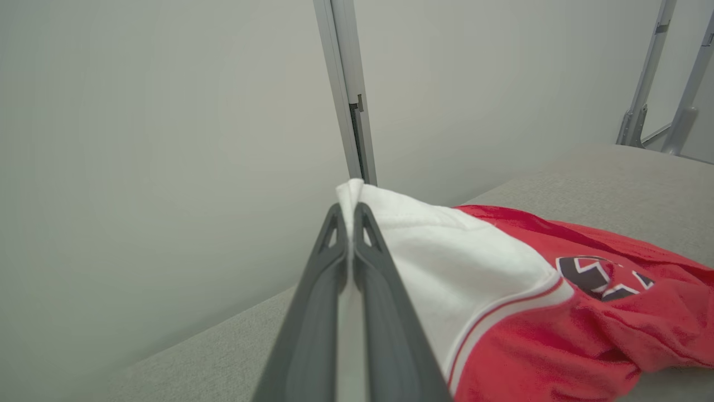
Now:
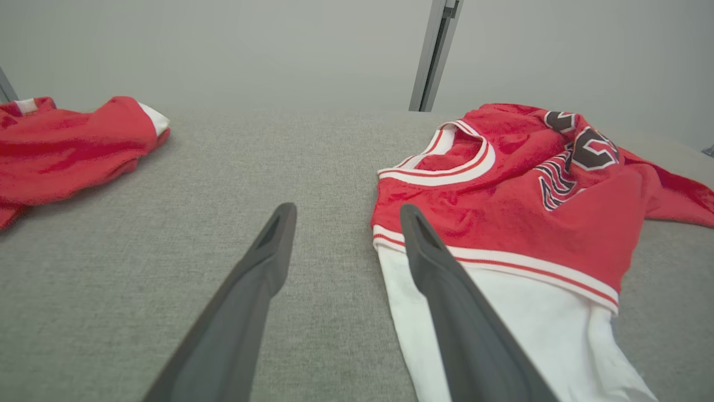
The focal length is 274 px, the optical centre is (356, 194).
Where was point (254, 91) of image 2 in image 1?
[181, 264]
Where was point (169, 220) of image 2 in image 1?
out of view
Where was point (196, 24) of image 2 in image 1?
[78, 227]
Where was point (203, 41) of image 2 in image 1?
[95, 240]
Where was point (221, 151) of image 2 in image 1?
out of view
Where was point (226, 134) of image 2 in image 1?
out of view
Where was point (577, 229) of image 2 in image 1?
out of view
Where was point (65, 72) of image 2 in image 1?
out of view
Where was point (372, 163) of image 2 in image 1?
out of view
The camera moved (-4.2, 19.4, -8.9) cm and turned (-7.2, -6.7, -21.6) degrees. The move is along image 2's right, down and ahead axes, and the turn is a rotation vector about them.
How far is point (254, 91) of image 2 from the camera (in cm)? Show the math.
In image 1: (181, 264)
Lens distortion: small
Corrected for the turn = (181, 264) rotated by (7.2, 6.7, 21.6) degrees = (218, 168)
Disparity in y = 168 − 91 = 77 px
Pixels from centre = 168 − 194 = -26 px
Depth = (focal length × move down − pixels from centre × move ahead) / disparity = (274 × 19.4 − (-26) × (-8.9)) / 77 = (5315.6 − 231.4) / 77 = 5084.2 / 77 = 66.0 cm
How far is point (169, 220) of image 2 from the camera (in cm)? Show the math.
In image 1: out of view, so can't triangulate
Estimated depth ≈ 19.8 cm
